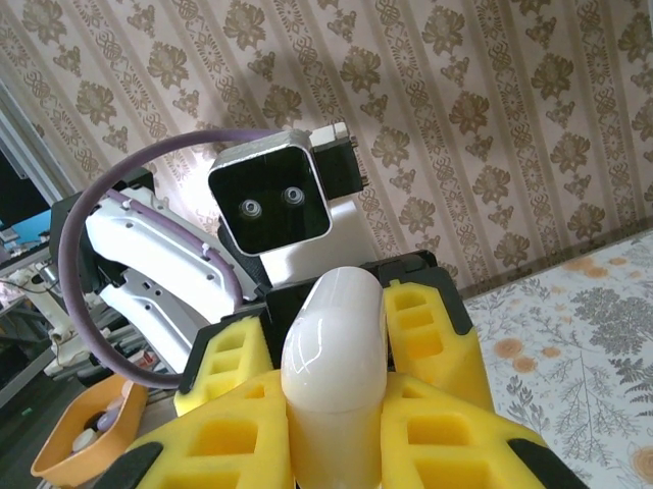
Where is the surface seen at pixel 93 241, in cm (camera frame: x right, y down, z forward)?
(-22.1, -0.2, 37.0)

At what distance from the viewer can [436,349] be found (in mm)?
117

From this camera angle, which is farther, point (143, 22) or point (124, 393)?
point (124, 393)

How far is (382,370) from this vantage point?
0.08 metres

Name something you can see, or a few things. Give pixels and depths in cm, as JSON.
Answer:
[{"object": "case", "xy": [337, 347], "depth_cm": 7.4}, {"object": "orange dish", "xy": [61, 464], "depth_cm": 65.9}]

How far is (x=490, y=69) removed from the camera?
645 mm

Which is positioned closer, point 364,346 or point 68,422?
point 364,346

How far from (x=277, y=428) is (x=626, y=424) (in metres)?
0.48

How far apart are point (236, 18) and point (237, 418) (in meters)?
0.68

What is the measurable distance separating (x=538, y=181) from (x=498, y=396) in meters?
0.40

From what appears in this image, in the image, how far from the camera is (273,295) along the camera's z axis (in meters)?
0.18

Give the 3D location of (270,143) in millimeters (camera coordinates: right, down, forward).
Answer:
(-23, -40, 156)

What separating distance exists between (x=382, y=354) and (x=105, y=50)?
747 mm

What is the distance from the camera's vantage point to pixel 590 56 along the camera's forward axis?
0.64 metres

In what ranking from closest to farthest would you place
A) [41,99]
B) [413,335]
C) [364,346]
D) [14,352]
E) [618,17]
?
1. [364,346]
2. [413,335]
3. [618,17]
4. [41,99]
5. [14,352]

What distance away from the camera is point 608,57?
2.092 feet

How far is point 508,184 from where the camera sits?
711 mm

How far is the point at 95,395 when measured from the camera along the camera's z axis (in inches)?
34.27
